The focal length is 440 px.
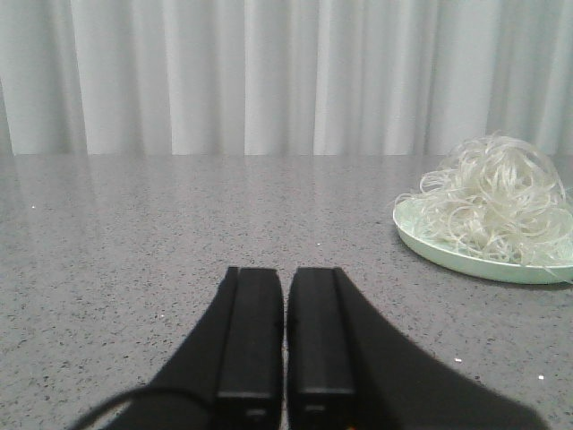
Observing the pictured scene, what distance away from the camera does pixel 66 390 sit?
0.239 metres

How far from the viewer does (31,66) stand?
2.499ft

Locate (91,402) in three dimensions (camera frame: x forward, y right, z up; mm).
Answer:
(231, -102, -108)

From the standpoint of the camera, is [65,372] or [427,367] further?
[65,372]

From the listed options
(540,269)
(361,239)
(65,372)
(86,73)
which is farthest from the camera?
(86,73)

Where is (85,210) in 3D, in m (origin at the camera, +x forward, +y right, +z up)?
(0.515, -0.235, -0.018)

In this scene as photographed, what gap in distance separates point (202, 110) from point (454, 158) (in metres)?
0.491

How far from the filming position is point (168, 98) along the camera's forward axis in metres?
0.780

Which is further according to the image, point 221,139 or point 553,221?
point 221,139

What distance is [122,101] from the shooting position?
783mm

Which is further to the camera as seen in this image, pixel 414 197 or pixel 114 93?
pixel 114 93

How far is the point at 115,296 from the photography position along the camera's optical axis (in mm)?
333

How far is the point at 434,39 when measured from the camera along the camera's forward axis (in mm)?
757

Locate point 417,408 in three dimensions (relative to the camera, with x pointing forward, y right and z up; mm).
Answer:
(62, 18, -30)

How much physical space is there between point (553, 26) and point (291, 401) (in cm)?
85.5

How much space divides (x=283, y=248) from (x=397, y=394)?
349 mm

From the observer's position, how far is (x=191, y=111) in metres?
0.785

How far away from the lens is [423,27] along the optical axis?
73.9cm

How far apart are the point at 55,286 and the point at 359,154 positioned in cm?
58.5

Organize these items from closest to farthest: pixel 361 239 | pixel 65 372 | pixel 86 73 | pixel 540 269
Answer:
pixel 65 372, pixel 540 269, pixel 361 239, pixel 86 73

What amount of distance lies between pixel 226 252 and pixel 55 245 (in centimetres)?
16.6

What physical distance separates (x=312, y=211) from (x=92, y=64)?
1.632 ft

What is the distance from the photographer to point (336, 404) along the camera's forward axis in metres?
0.075
